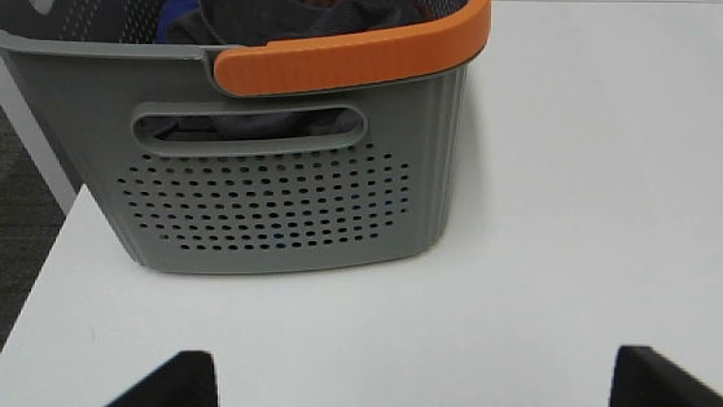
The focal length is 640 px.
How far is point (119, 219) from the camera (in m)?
0.401
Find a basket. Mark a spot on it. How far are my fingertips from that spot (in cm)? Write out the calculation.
Where the fingertips would meet: at (411, 393), depth ~ 12.1 cm
Basket: at (358, 196), depth ~ 39.4 cm
Forward = object depth - fingertip depth = 39.4 - 12.1 = 27.3 cm
Right of the fingertips ~ -3.3 cm
Down from the fingertips ~ -5.0 cm
Straight-line distance = sqrt(forward**2 + right**2 + down**2) = sqrt(27.3**2 + (-3.3)**2 + (-5.0)**2) = 27.9 cm
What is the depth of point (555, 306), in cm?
43.7
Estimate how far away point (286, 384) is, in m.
0.396
